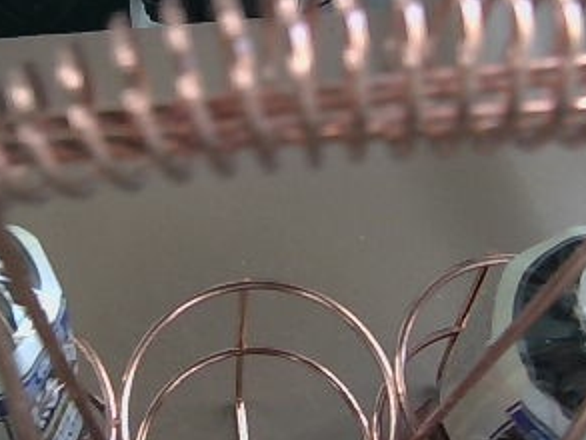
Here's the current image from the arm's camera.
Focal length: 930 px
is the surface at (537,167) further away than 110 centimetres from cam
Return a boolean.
false
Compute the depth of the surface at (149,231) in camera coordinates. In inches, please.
Approximately 17.5 inches.
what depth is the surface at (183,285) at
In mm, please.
It's roughly 433 millimetres from the lens.
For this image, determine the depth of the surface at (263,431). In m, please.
Looks like 0.401 metres.
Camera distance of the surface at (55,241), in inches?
That's 17.3 inches.
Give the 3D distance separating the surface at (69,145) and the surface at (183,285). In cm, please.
Straight line: 34.9 centimetres.
